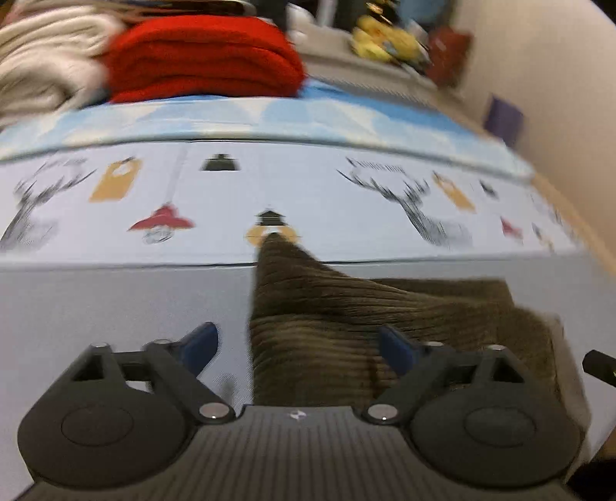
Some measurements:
Which is the more distant of the olive-brown corduroy pants at pixel <347, 308> and the play mat at pixel <231, 185>? the play mat
camera to the folded red knit at pixel <200, 58> longer than camera to the spot at pixel <546, 285>? yep
If I'm looking through this camera, how far away is the spot at pixel <268, 102> in centimeters? around 66.0 cm
Is the spot at pixel <518, 285> in excess of 20 cm from the lens? yep
What depth does the camera see the spot at pixel <169, 393> at in centimeters? around 6.6 cm
